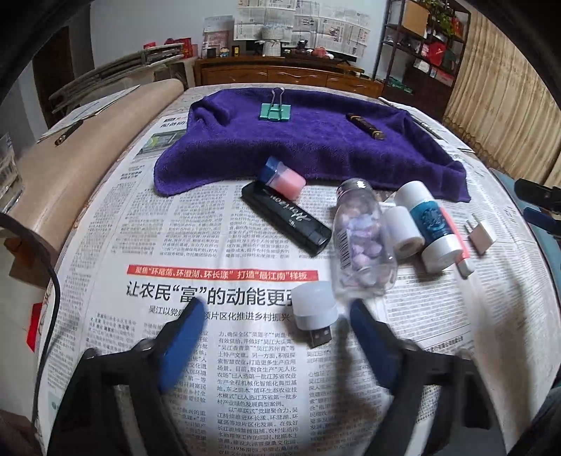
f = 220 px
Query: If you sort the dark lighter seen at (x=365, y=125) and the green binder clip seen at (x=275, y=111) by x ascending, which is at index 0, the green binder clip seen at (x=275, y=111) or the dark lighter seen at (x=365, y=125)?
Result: the green binder clip
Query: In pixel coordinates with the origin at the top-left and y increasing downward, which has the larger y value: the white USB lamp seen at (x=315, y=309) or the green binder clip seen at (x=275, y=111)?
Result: the white USB lamp
